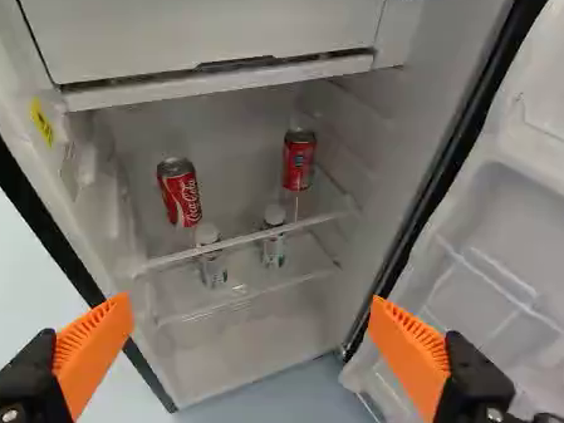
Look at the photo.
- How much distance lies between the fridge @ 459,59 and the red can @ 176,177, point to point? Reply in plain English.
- Somewhere around 36.4 cm.
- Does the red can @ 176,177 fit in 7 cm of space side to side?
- yes
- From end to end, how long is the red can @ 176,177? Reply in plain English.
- I make the red can @ 176,177 about 11.3 cm.
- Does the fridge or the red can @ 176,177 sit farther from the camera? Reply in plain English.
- That would be the red can.
